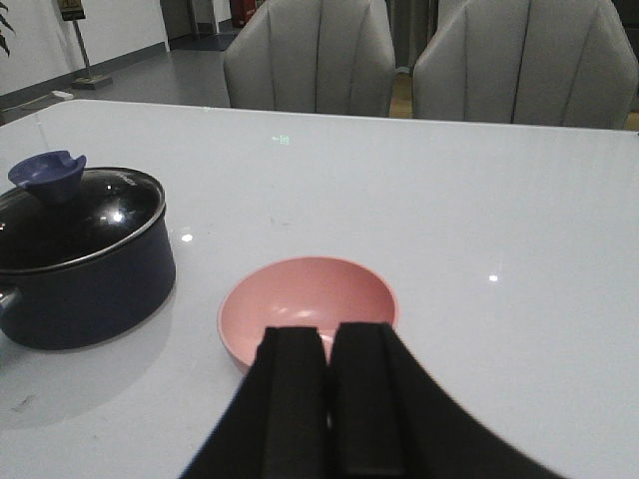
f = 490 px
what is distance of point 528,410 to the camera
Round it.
35 cm
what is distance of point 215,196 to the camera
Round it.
66 cm
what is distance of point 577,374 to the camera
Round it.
38 cm
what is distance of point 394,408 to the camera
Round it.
8 cm
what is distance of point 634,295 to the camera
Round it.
45 cm
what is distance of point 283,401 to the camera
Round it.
8 cm
